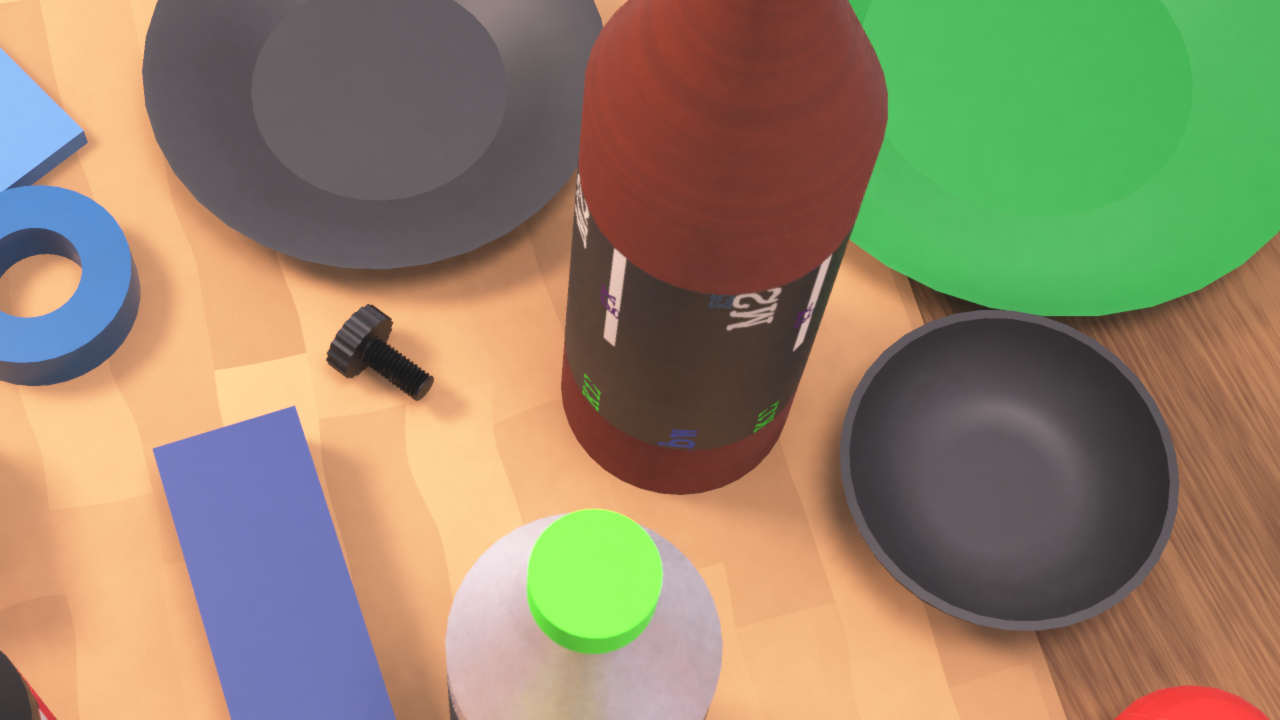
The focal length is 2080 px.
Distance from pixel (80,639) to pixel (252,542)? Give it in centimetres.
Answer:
6.5 centimeters
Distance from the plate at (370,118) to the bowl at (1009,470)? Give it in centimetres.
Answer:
24.7 centimeters
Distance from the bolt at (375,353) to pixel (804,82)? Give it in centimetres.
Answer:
23.6 centimeters
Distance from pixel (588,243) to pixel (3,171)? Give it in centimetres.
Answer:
24.3 centimeters
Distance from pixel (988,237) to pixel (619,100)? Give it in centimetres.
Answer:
24.3 centimeters
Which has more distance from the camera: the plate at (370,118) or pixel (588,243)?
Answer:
the plate at (370,118)
